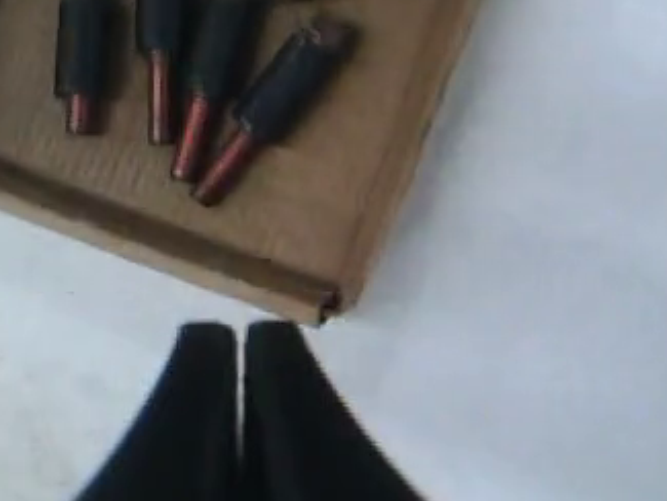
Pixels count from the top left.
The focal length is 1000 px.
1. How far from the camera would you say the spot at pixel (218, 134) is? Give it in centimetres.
32.6 centimetres.
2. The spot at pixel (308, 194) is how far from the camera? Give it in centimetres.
32.7 centimetres.
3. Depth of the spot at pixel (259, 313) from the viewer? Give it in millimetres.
327 millimetres.
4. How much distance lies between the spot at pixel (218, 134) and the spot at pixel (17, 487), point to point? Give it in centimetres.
13.0 centimetres.
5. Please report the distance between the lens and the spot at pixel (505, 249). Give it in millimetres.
325 millimetres.
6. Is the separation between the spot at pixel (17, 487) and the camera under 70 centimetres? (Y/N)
Y.
